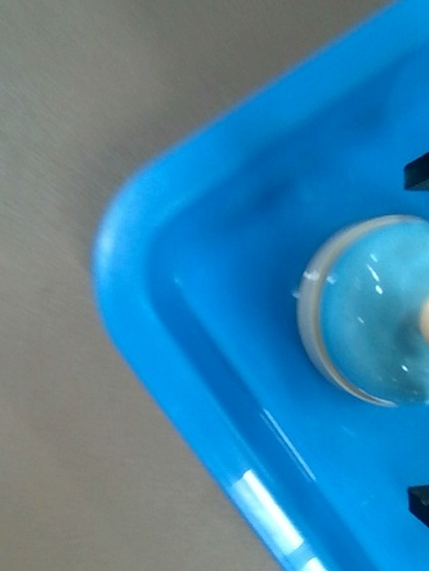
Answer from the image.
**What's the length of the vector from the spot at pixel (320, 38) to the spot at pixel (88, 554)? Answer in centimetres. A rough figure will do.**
20 cm

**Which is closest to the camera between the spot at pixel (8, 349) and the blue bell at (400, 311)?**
the blue bell at (400, 311)

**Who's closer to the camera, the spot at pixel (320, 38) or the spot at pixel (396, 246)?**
the spot at pixel (396, 246)

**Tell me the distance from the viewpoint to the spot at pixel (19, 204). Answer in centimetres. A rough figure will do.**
17 cm

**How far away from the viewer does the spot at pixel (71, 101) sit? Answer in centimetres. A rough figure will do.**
17 cm

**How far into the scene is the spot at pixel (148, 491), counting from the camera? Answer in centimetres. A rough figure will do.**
17 cm

